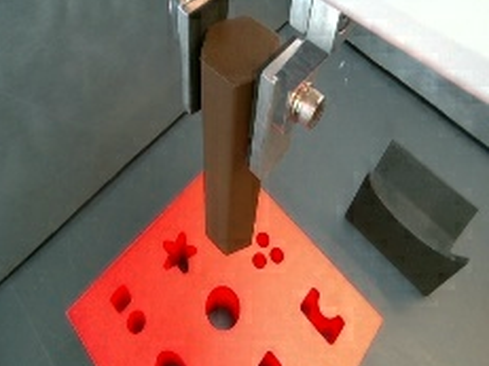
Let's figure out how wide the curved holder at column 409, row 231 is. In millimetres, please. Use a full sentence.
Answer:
From the image, the width of the curved holder at column 409, row 231 is estimated at 147 mm.
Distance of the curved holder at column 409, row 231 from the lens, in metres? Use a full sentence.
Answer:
The curved holder at column 409, row 231 is at a depth of 0.373 m.
